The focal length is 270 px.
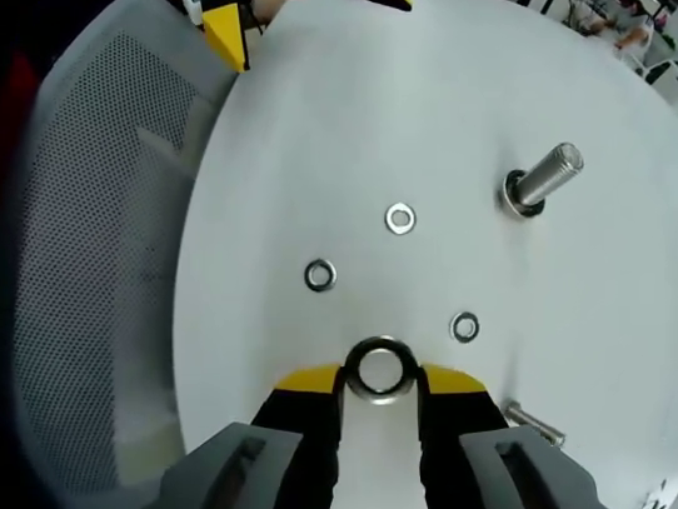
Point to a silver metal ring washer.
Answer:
[379,370]

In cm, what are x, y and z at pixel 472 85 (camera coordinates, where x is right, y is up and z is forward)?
(11.4, 15.2, 17.9)

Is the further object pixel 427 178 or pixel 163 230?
pixel 163 230

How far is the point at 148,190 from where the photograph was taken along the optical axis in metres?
0.174

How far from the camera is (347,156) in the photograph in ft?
0.566

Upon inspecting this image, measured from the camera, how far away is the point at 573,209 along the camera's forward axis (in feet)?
0.490

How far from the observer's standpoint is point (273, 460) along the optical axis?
4.6 centimetres

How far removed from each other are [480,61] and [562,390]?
307mm

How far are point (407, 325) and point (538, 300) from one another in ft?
0.312

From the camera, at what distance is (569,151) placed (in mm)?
91

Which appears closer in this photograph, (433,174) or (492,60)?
(433,174)

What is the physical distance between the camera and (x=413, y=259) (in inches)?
6.09

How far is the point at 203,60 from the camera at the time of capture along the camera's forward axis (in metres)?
0.176

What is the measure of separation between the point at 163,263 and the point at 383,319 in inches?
6.98

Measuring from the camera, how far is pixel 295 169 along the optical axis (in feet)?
0.571

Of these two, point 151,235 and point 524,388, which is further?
point 151,235

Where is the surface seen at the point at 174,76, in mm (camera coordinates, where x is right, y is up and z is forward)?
(-156, 157, 165)

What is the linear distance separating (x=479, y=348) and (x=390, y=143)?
5.88 inches
